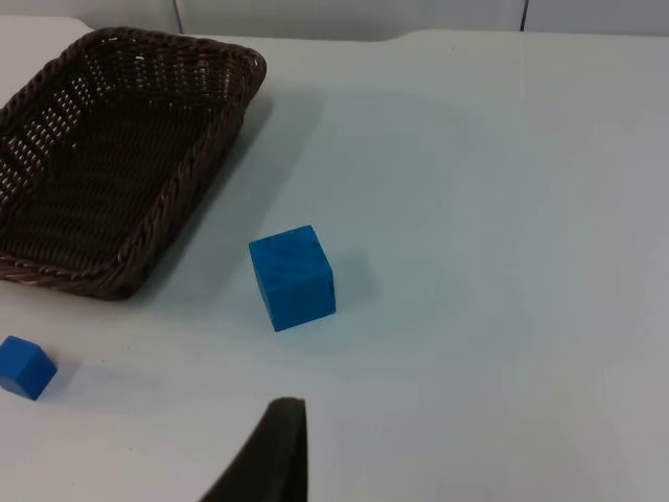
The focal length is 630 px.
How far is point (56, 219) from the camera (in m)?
0.543
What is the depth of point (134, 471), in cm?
40.9
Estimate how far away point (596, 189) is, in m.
0.553
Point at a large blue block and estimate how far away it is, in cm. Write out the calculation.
Pixel: (293, 278)
Edge pixels: (281, 233), (308, 321)
Apparent span = √((308 − 281)² + (321 − 233)²) = 92 px
Actual span ≈ 6.8 cm
Depth = focal length × actual span ÷ apparent span = 630 × 6.8 ÷ 92 = 46.6 cm
